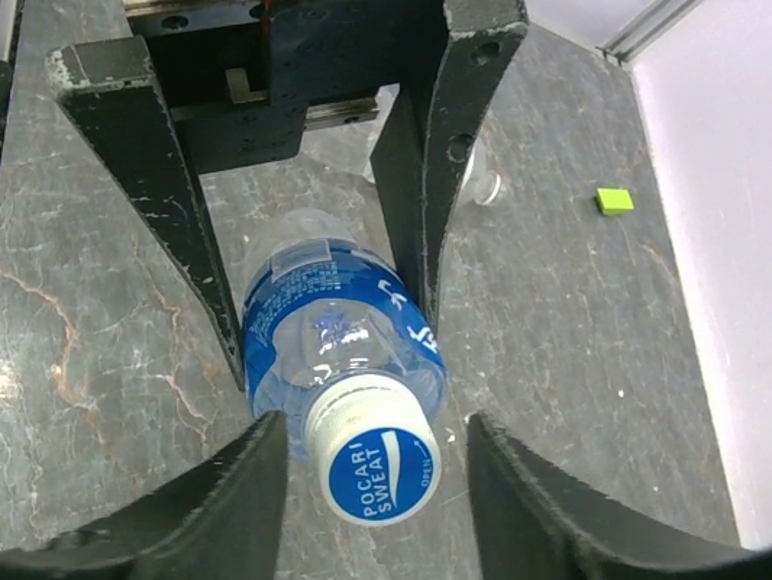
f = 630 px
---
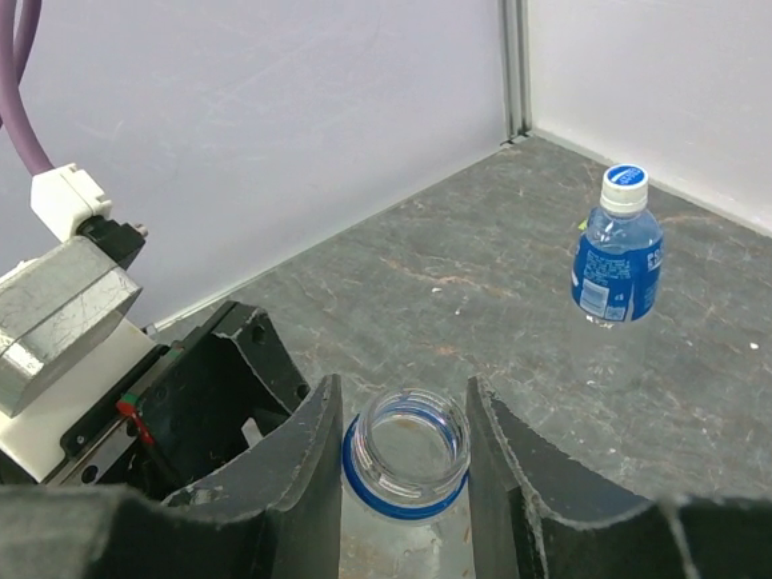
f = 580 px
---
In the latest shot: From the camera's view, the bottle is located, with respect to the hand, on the right.
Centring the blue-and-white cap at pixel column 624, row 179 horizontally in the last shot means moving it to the left.
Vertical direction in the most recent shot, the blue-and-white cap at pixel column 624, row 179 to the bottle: down.
